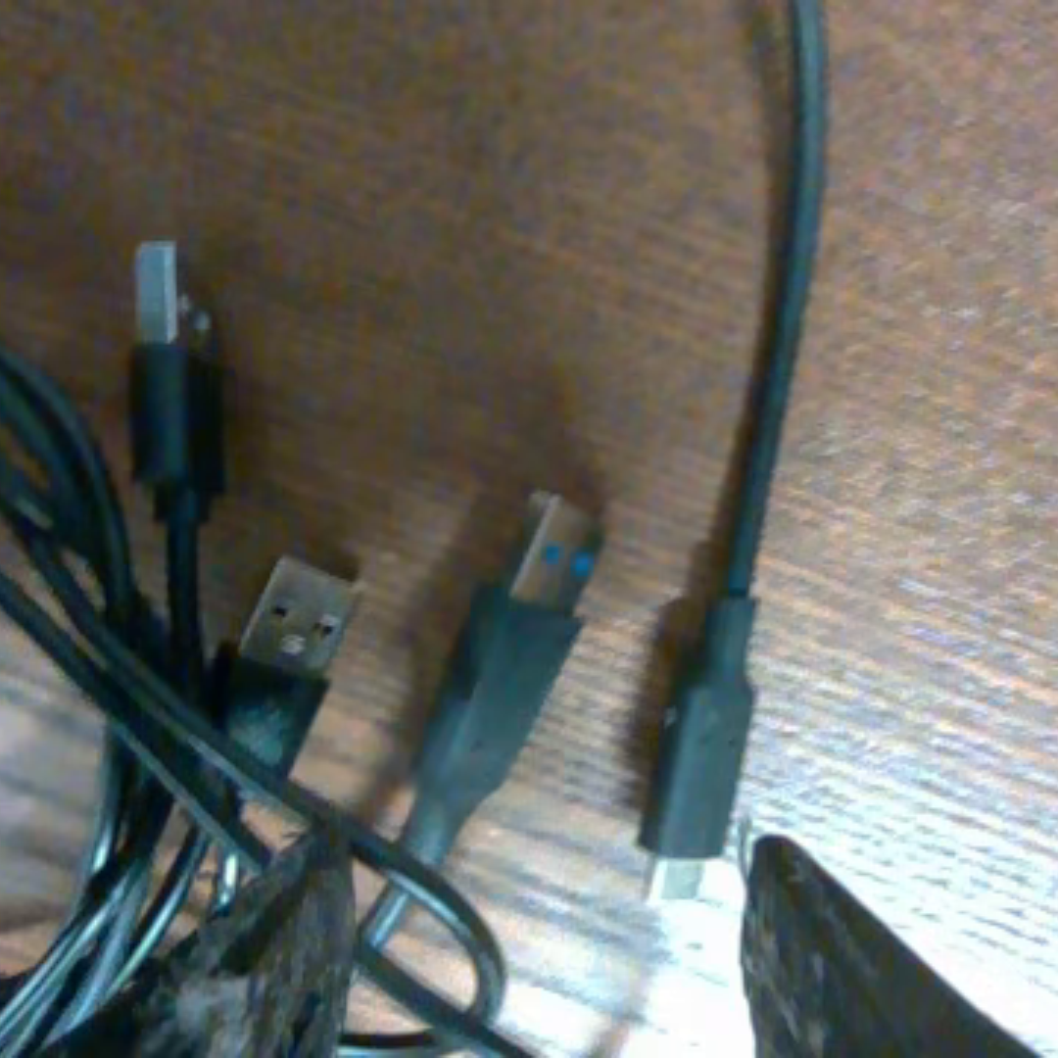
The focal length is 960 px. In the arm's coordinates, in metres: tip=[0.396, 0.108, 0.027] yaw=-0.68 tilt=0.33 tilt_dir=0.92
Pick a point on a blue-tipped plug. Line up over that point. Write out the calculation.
Blue-tipped plug: pixel (521, 633)
Going straight down, the gripper lands at: (558, 755)
Error right in the image ≈ -0.004 m
Error up in the image ≈ 0.018 m
Image right, in the arm's axes = (cos(yaw), sin(yaw)) = (cos(-0.68), sin(-0.68)) = (0.778, -0.629)
Image up, in the arm's axes = (-sin(yaw), cos(yaw)) = (0.629, 0.778)
Move = error right × image right + error up × image up = -0.004 × (0.778, -0.629) + 0.018 × (0.629, 0.778) = (0.008, 0.017) m
New position = tip + move = (0.396, 0.108) + (0.008, 0.017) = (0.404, 0.125) m
Distance to move = √(0.008² + 0.017²) = 0.019 m
Lined up to begin with (within 0.02 m)? 0.019 < 0.02, so yes
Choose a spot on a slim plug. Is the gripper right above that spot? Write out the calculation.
Slim plug: pixel (697, 753)
Going straight down, the gripper lands at: (558, 755)
Error right in the image ≈ 0.018 m
Error up in the image ≈ 0.002 m
Image right, in the arm's axes = (cos(yaw), sin(yaw)) = (cos(-0.68), sin(-0.68)) = (0.778, -0.629)
Image up, in the arm's axes = (-sin(yaw), cos(yaw)) = (0.629, 0.778)
Move = error right × image right + error up × image up = 0.018 × (0.778, -0.629) + 0.002 × (0.629, 0.778) = (0.015, -0.010) m
New position = tip + move = (0.396, 0.108) + (0.015, -0.010) = (0.411, 0.098) m
Distance to move = √(0.015² + (-0.010)²) = 0.018 m
Lined up (within 0.02 m)? 0.018 < 0.02, so yes
